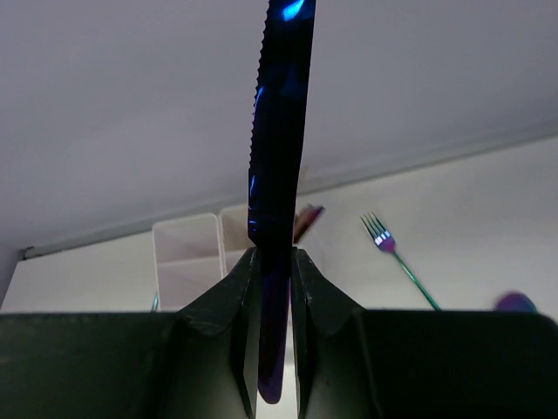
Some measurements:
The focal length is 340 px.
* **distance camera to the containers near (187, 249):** 18.7 inches
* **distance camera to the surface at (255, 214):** 5.2 inches
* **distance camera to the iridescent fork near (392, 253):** 17.7 inches
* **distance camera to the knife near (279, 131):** 4.8 inches
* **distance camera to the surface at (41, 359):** 1.2 inches
